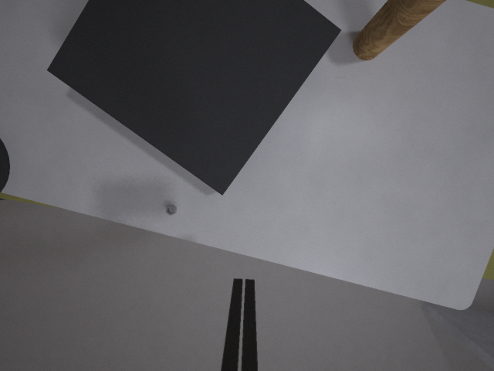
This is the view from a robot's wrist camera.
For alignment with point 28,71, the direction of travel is left.
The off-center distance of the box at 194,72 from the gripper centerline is 4 cm left.
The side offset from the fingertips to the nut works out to 8 cm left.
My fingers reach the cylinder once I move 11 cm right, 16 cm up and 9 cm forward.
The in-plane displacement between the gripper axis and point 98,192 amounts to 16 cm left and 3 cm up.
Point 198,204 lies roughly 16 cm from the fingertips.
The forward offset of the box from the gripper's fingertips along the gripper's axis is 9 cm.
